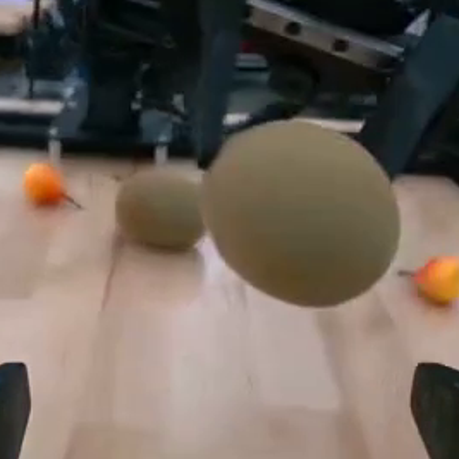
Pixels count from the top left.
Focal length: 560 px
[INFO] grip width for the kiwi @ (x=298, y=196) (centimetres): 6
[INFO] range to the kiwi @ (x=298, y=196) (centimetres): 15
